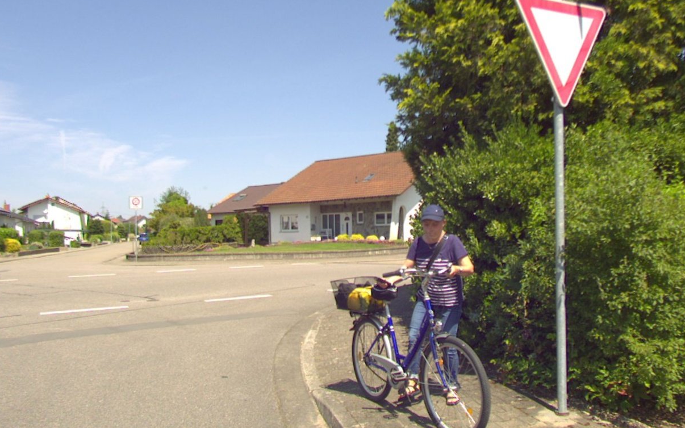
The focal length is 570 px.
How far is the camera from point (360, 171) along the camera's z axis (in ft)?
151

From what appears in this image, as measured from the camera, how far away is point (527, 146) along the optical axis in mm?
5982

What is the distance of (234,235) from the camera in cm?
4882

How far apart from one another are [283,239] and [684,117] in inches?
1591

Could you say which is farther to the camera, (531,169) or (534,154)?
(534,154)

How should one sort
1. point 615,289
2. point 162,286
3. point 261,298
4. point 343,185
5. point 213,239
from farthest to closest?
point 213,239, point 343,185, point 162,286, point 261,298, point 615,289

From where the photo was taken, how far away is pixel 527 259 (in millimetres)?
4715

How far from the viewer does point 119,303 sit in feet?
37.0

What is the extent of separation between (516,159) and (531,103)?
3.95 ft

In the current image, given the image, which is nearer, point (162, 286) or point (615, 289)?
point (615, 289)

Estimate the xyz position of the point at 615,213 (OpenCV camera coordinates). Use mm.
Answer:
(1987, -7, 4138)

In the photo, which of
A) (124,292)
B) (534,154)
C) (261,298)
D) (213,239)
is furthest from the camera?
(213,239)

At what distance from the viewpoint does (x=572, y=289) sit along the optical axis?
4.55 meters

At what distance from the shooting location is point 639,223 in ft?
12.2

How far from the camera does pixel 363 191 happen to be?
4135 centimetres

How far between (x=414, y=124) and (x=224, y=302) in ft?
18.6

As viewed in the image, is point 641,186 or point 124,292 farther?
point 124,292

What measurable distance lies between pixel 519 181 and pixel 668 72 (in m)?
5.27

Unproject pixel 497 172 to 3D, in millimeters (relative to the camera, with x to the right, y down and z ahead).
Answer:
(1572, -412, 5774)

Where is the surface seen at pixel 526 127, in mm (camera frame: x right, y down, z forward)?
(1973, -902, 6110)

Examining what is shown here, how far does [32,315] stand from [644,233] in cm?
979

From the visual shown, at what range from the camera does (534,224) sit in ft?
17.8

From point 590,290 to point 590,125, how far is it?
265 cm
